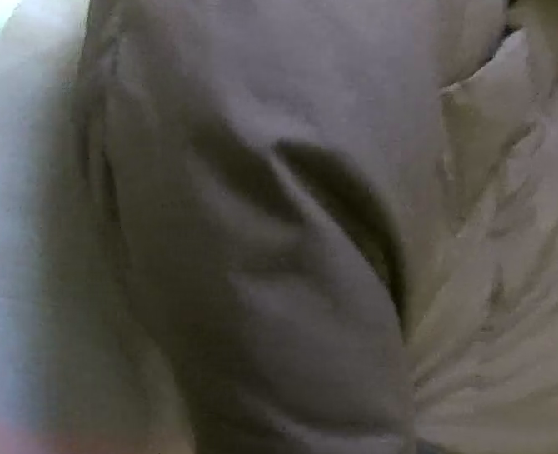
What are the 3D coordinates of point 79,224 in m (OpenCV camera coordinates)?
(-0.045, -0.001, 0.111)

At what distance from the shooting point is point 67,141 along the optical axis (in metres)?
0.112

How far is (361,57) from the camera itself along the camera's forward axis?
67 mm

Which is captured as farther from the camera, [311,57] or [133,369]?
[133,369]

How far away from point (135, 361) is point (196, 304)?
5.9cm

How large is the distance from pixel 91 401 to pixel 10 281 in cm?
3.3

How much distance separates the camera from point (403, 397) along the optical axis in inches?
2.60

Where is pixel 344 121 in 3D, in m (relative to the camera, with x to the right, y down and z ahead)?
(0.008, -0.013, 0.063)

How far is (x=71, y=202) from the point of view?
111mm

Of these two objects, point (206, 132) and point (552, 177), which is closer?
point (206, 132)

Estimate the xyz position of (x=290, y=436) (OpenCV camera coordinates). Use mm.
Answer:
(1, 26, 60)

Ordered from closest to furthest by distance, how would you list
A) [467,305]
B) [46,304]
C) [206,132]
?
[206,132] → [46,304] → [467,305]

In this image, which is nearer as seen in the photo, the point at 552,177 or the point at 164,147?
the point at 164,147

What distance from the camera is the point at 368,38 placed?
68 millimetres

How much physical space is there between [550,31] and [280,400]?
0.580ft

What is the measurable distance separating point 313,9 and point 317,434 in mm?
55

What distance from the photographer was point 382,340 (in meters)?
0.064

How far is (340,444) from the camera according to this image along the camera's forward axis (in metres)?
0.061

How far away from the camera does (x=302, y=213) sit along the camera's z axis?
6.0 cm

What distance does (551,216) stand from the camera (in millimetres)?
149

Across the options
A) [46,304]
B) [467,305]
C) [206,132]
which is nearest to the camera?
[206,132]

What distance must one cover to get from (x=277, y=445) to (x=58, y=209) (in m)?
0.077
